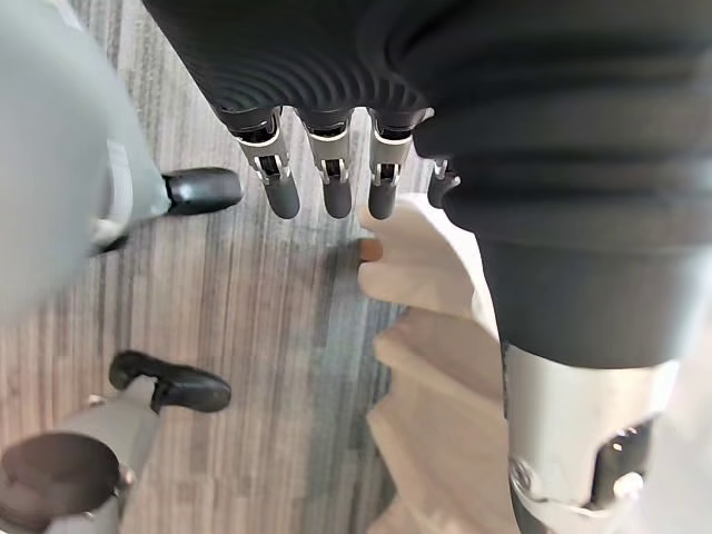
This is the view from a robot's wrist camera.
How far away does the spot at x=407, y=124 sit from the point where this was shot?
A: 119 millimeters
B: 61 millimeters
A
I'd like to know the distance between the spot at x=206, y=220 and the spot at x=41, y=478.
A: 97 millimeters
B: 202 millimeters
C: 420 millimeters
C
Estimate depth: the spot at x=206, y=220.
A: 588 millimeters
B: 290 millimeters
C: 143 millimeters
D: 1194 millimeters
A
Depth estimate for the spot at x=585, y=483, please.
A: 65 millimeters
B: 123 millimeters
A
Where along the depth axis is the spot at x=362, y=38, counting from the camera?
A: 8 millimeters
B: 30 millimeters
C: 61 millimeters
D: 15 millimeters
C
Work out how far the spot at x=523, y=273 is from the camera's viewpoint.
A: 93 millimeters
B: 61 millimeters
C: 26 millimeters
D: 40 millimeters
B
